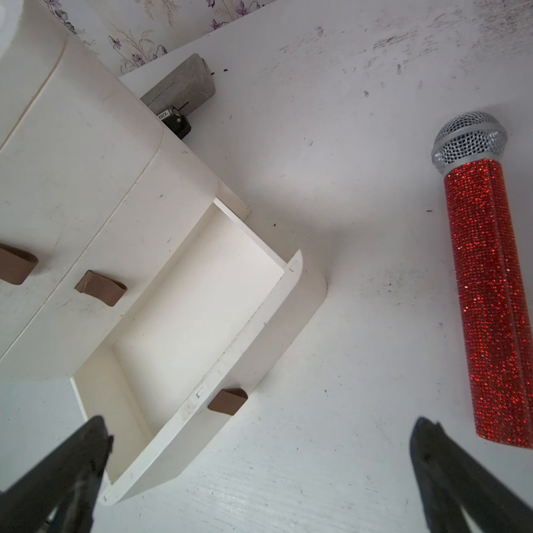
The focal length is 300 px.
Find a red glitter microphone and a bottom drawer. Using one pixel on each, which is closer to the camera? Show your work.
Red glitter microphone: at (489, 285), depth ~ 21.0 cm
Bottom drawer: at (240, 350), depth ~ 23.9 cm
Comparison: 21.0 < 23.9
Answer: red glitter microphone
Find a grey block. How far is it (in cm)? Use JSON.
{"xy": [180, 85], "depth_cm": 45.1}
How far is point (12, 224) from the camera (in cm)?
19.7
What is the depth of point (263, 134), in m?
0.392
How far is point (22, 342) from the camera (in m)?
0.252
